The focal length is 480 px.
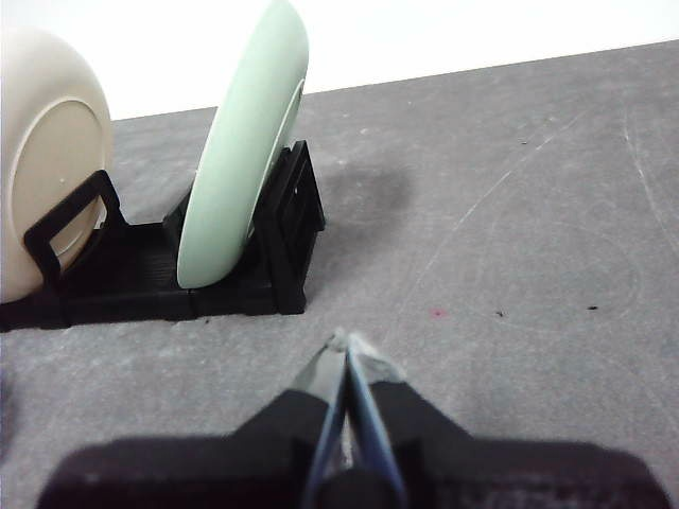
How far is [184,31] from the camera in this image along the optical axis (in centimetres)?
73.5

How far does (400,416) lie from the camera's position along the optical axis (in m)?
0.09

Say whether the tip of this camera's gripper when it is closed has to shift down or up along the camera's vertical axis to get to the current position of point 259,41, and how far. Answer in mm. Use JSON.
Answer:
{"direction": "up", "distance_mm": 134}

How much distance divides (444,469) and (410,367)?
0.748 ft

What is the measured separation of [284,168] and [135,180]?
0.35m

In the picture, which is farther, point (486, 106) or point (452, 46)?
point (452, 46)

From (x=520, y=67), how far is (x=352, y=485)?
2.273ft

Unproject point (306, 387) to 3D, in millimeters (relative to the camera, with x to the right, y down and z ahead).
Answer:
(-8, 27, 96)

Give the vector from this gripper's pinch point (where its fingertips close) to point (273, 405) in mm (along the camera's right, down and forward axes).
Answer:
(-14, 3, -45)

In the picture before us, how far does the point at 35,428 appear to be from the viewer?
0.939 feet

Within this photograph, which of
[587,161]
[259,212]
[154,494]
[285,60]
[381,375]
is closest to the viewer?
[154,494]

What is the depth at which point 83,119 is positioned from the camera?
14.39 inches

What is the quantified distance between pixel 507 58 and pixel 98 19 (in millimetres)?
623

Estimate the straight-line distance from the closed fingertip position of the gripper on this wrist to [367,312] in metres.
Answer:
0.19

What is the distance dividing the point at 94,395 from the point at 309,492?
0.28m

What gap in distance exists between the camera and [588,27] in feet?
2.17

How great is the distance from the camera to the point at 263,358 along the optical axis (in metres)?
0.30

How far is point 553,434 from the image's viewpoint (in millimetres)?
229

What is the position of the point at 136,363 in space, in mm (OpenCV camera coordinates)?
(-141, 73, 320)

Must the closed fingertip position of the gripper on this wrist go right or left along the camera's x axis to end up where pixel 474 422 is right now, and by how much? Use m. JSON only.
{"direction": "right", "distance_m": 0.064}

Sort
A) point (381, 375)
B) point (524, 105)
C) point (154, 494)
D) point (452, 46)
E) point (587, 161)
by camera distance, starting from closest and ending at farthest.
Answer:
point (154, 494) < point (381, 375) < point (587, 161) < point (524, 105) < point (452, 46)

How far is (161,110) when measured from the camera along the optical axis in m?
0.83

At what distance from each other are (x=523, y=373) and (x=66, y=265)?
0.35 m

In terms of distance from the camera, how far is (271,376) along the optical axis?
0.29 meters

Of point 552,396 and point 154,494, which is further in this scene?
point 552,396

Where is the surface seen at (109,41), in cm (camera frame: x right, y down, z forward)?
(-37.7, -33.5, 76.0)

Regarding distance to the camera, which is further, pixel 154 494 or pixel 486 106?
pixel 486 106
